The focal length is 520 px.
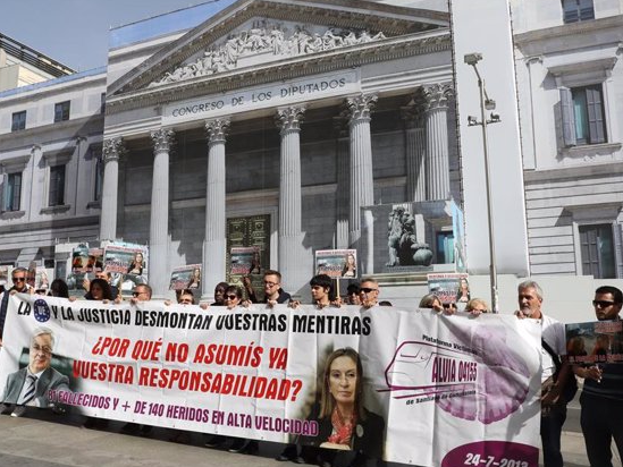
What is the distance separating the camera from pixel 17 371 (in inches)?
296

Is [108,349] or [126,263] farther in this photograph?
[126,263]

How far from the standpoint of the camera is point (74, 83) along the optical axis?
3486 cm

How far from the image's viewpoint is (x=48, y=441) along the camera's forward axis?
6261 millimetres

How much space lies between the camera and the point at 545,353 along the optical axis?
4.77 m

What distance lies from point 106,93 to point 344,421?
97.9 feet

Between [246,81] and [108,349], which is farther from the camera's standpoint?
[246,81]

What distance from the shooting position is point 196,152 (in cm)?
2784

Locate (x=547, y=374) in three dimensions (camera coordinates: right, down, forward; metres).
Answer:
(2.15, 1.29, 4.74)

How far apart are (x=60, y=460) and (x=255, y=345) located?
92.2 inches

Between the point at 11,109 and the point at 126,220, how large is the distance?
15.6 metres

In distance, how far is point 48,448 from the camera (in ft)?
19.6

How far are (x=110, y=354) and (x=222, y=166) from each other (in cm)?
1898

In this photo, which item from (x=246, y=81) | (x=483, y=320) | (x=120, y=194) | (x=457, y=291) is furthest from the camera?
(x=120, y=194)

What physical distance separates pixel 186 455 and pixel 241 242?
2063cm

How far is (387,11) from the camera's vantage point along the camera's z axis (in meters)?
21.9

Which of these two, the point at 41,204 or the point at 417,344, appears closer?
the point at 417,344

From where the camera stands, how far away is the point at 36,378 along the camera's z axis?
7397 millimetres

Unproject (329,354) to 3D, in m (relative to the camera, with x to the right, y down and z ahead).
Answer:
(0.20, 1.32, 5.71)

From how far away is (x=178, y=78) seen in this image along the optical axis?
26460 millimetres

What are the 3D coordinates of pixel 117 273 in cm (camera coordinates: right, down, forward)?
(-773, 160, 2082)

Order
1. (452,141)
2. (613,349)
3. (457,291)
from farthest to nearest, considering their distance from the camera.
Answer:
(452,141)
(457,291)
(613,349)

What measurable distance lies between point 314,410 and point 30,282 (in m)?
20.6
